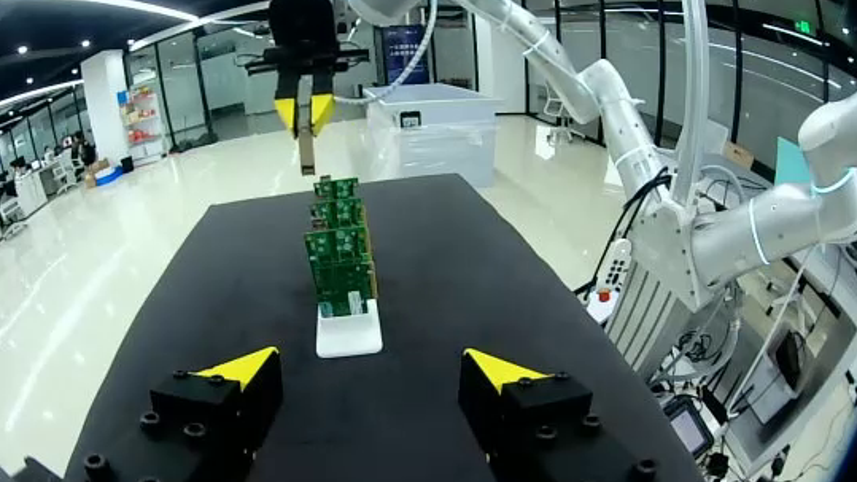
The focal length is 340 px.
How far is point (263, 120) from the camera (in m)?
5.239
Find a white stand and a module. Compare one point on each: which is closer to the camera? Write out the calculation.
White stand: pixel (353, 334), depth ≈ 40.0 cm
Module: pixel (339, 252), depth ≈ 35.1 cm
Compare the depths: 35.1 < 40.0
Closer to the camera: module
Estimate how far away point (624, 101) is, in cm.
60.5
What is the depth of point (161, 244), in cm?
236.4
